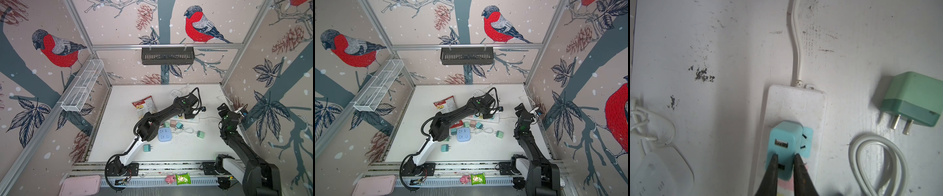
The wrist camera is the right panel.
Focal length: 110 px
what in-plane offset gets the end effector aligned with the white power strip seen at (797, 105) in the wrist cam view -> Right by 16mm, up by 15mm.
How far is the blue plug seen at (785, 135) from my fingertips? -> 18mm.
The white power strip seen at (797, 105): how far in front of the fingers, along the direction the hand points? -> 58mm.
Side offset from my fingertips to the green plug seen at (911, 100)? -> Right by 134mm.
